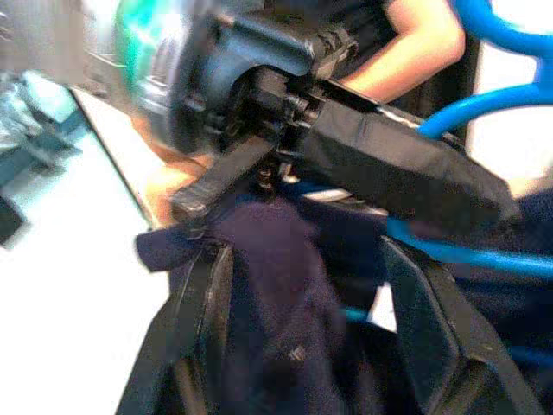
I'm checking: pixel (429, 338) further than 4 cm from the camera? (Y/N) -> Y
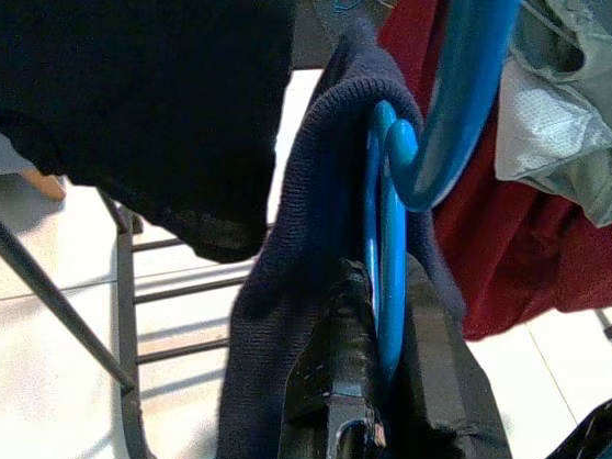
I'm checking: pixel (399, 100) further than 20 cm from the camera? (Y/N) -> N
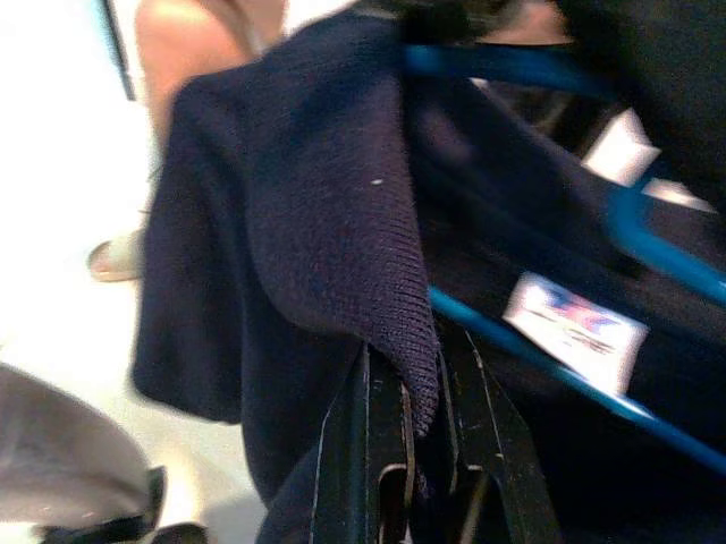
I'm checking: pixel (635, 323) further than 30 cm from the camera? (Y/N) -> N
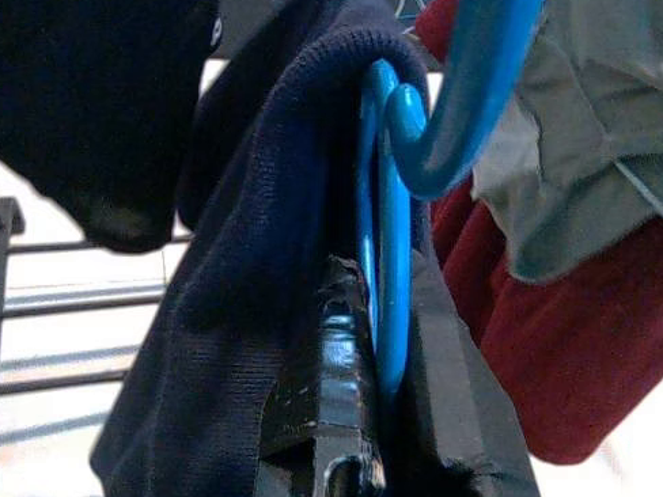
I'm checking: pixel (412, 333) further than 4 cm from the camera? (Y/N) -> Y
